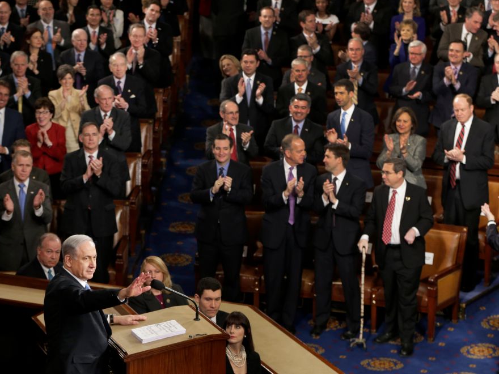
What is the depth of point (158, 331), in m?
6.883
